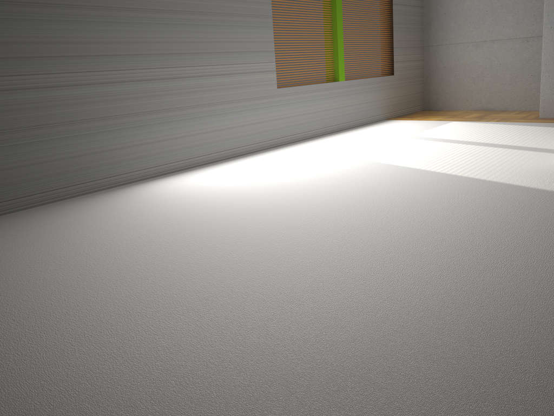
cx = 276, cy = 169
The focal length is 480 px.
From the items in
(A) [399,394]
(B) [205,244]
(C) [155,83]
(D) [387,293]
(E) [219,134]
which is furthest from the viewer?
(E) [219,134]

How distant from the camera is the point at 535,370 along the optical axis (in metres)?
1.35

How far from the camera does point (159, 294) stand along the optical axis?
199cm

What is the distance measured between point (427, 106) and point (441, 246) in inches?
258

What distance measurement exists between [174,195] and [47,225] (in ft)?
2.96

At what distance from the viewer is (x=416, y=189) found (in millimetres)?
3325

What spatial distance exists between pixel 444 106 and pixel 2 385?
7.87 meters

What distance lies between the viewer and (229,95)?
4.93m

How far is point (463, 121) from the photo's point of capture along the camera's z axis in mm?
6617

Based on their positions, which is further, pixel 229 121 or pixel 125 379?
pixel 229 121

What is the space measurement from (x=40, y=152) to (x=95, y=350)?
238cm

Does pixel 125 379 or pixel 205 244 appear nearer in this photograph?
pixel 125 379

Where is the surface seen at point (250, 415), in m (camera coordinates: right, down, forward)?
(-0.07, 0.64, 1.25)

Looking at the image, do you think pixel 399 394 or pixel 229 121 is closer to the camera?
pixel 399 394

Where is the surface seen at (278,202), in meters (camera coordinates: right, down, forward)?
(0.01, 0.22, 3.23)

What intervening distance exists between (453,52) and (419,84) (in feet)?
2.37

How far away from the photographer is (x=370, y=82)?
275 inches

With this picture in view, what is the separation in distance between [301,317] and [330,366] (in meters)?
0.31

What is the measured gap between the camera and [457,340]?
1.52 m

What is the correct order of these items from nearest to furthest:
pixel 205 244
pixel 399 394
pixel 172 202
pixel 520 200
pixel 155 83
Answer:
1. pixel 399 394
2. pixel 205 244
3. pixel 520 200
4. pixel 172 202
5. pixel 155 83

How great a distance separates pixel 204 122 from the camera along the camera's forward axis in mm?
4708

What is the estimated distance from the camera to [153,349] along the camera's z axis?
5.21ft

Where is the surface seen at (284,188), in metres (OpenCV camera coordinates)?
(0.06, 0.14, 3.60)
